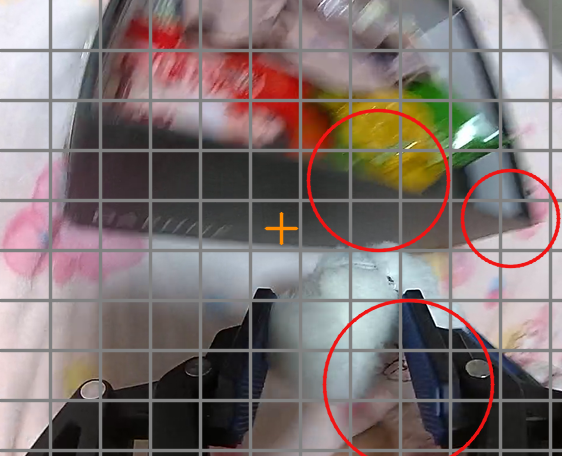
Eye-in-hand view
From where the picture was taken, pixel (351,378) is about 100 millimeters away.
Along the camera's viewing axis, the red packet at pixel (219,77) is 175 millimeters out.
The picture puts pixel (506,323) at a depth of 324 millimeters.
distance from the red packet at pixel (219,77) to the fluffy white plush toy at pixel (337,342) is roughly 141 millimeters
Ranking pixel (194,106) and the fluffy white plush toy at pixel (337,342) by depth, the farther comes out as pixel (194,106).
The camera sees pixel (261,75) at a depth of 191 millimeters.
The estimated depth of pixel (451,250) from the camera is 315 millimeters.
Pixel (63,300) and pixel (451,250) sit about 312 millimeters from each other.
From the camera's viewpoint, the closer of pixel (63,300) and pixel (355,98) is pixel (63,300).
